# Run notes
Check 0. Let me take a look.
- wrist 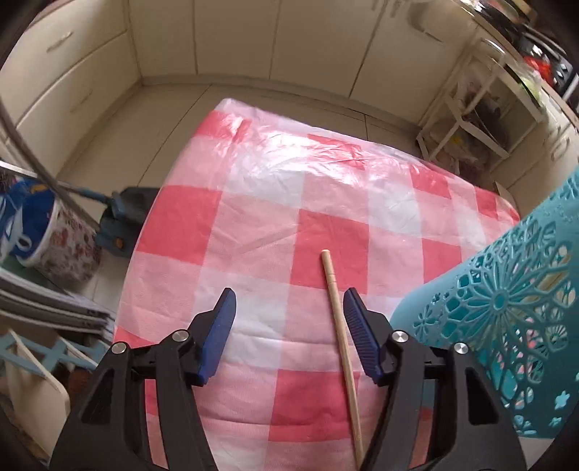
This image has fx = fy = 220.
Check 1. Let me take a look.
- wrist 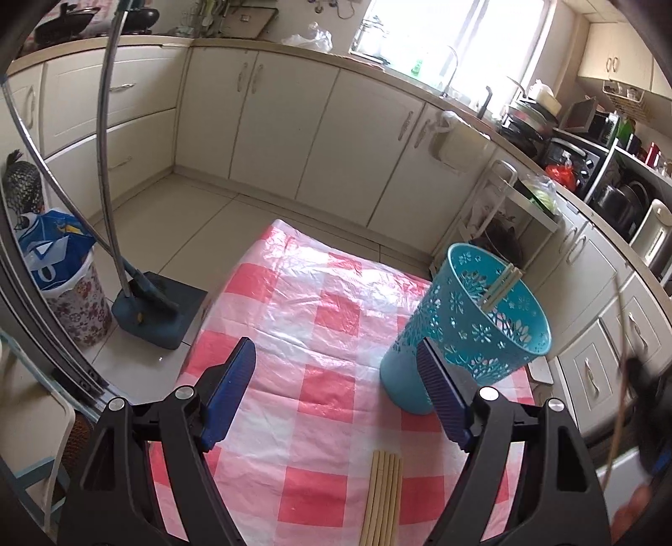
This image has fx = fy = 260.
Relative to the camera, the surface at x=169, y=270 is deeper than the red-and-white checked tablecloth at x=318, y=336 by 49.0 centimeters.
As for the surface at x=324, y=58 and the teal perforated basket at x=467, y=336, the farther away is the surface at x=324, y=58.
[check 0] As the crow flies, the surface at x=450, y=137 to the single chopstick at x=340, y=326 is 89.3 centimeters.
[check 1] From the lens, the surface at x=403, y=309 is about 37.3 centimeters away.
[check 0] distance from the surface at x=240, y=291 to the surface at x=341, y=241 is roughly 8.1 centimeters
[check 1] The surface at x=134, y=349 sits 54.1 centimeters from the camera.
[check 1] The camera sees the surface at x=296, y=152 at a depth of 105.8 centimeters.
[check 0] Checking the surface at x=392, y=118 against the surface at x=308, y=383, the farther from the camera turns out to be the surface at x=392, y=118.
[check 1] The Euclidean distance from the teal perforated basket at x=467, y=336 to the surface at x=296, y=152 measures 109.4 centimeters.
